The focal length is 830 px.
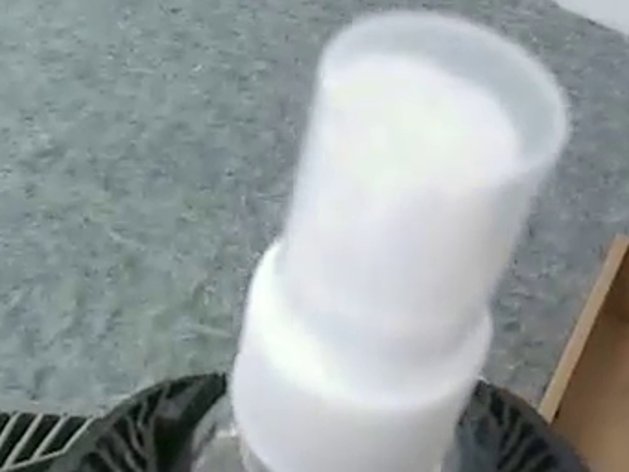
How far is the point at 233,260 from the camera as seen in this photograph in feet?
1.18

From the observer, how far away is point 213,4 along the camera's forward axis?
45.1 centimetres

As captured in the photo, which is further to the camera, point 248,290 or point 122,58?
point 122,58

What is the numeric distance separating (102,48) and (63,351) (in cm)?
17.1

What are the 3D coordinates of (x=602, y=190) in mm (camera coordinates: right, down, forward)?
(134, -21, 379)

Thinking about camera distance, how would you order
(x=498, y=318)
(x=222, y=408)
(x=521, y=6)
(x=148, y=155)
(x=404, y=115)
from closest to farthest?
(x=404, y=115), (x=222, y=408), (x=498, y=318), (x=148, y=155), (x=521, y=6)

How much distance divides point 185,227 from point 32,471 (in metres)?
0.22

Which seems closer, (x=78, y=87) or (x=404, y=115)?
(x=404, y=115)

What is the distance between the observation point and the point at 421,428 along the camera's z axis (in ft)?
0.29

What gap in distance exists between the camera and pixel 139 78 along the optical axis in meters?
0.42

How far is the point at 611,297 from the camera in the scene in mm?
330

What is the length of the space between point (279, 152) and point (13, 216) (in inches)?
4.73

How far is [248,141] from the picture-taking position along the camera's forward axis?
1.300 feet

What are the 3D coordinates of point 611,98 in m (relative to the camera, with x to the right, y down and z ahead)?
(0.150, -0.070, 0.412)

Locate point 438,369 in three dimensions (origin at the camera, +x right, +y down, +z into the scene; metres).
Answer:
(0.013, 0.014, 0.086)

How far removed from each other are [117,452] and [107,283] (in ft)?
0.86

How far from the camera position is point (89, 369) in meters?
0.33

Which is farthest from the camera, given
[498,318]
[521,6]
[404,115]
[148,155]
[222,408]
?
[521,6]

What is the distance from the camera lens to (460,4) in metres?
0.45

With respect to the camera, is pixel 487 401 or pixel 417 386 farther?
pixel 487 401

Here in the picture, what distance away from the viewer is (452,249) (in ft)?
0.25

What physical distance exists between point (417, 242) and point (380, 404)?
20mm
